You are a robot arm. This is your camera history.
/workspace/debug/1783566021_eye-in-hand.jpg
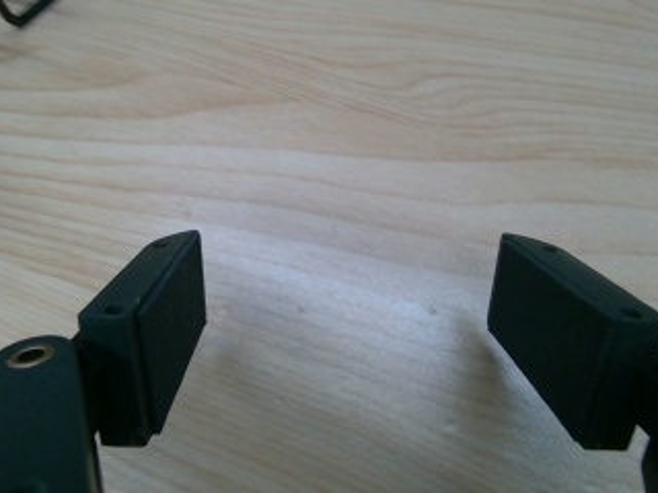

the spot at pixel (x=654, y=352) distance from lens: 0.068 m
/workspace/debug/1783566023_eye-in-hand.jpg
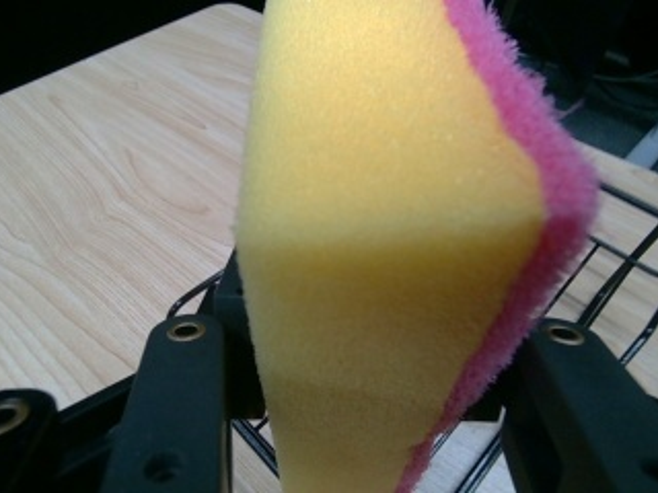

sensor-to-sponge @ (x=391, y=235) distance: 0.038 m
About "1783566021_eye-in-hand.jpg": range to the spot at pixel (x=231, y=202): 0.134 m
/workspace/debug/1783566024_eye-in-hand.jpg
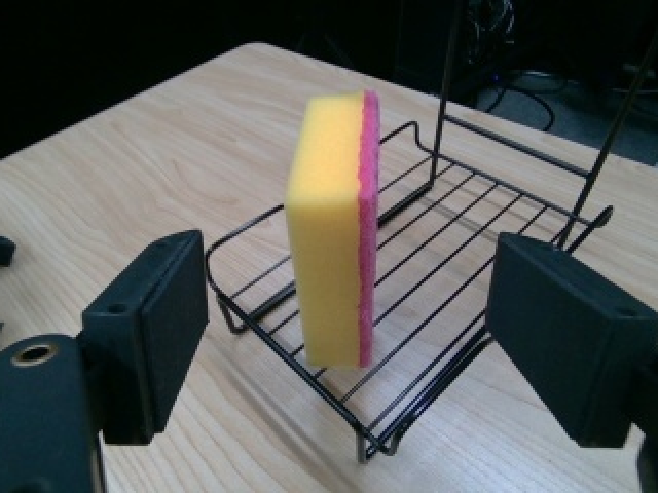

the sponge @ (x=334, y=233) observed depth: 0.147 m
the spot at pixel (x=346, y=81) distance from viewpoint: 0.503 m
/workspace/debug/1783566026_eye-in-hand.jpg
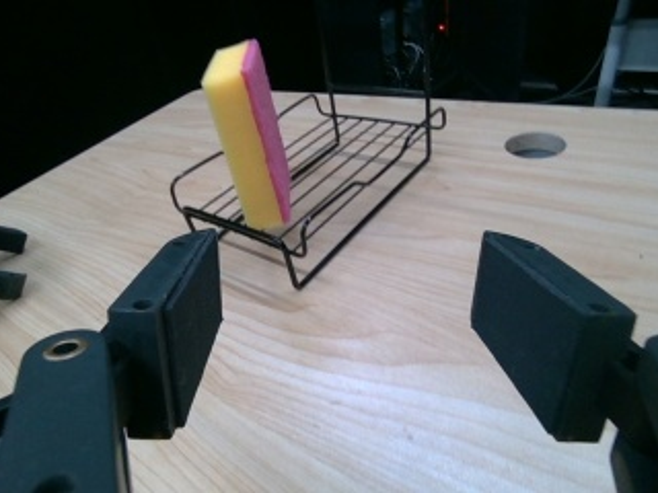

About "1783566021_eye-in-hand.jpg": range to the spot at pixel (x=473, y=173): 0.139 m
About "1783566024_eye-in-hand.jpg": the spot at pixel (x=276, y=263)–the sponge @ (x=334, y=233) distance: 0.168 m
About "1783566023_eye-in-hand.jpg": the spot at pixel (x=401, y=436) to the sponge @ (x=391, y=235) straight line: 0.038 m
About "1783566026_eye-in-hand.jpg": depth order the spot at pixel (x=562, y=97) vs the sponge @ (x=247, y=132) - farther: the spot at pixel (x=562, y=97)
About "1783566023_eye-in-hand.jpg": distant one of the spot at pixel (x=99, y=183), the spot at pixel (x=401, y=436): the spot at pixel (x=99, y=183)
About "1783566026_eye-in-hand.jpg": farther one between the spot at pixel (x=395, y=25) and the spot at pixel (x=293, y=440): the spot at pixel (x=395, y=25)
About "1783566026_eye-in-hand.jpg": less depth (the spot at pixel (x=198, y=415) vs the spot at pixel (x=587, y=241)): the spot at pixel (x=198, y=415)
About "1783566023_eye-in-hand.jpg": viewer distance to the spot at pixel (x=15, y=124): 0.351 m
